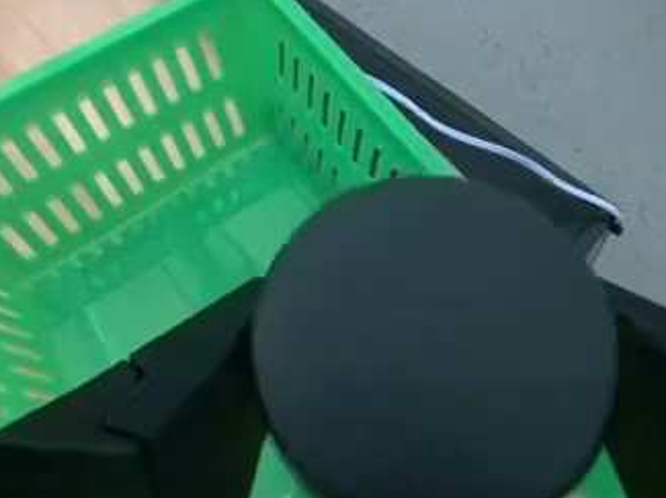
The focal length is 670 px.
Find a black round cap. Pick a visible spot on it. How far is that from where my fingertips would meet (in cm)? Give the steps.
Where the fingertips would meet: pixel (426, 302), depth ≈ 10.9 cm
Black round cap: pixel (433, 355), depth ≈ 7.6 cm
Forward = object depth - fingertip depth = 7.6 - 10.9 = -3.3 cm
Right of the fingertips ≈ -0.2 cm
Down from the fingertips ≈ 0.0 cm
Straight-line distance = √(forward² + right² + down²) = √((-3.3)² + (-0.2)² + 0.0²) = 3.3 cm
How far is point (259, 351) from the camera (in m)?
0.077
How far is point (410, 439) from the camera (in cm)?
7.2
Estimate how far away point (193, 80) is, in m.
0.180
